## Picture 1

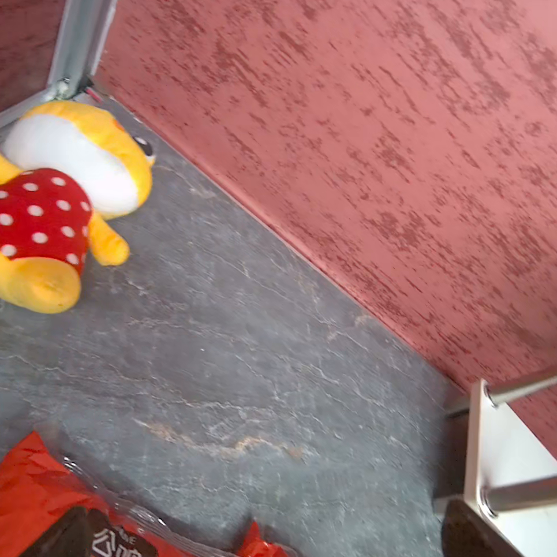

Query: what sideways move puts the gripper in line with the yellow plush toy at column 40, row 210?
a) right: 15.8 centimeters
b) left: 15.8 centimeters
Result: b
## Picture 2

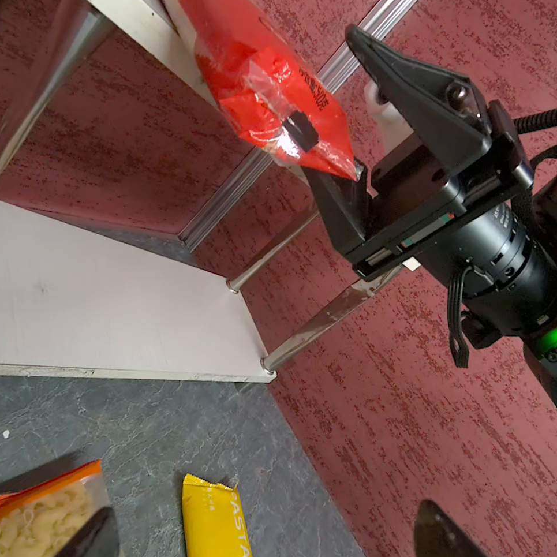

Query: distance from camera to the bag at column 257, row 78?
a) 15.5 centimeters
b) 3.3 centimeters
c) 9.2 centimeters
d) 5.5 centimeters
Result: a
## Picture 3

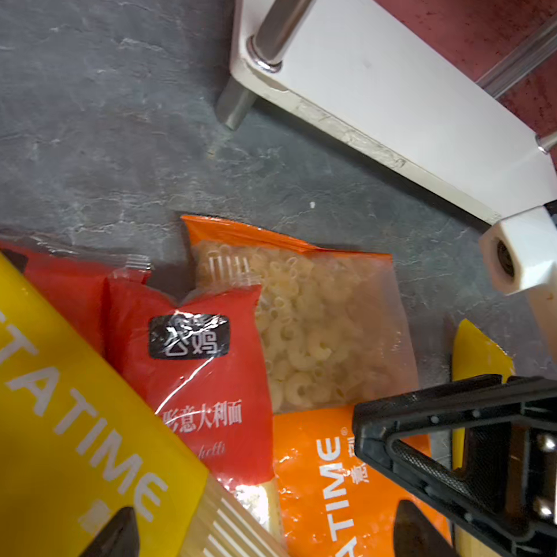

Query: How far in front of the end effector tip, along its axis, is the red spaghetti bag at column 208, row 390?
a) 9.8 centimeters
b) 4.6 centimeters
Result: a
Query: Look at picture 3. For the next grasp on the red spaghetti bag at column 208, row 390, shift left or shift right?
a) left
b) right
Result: a
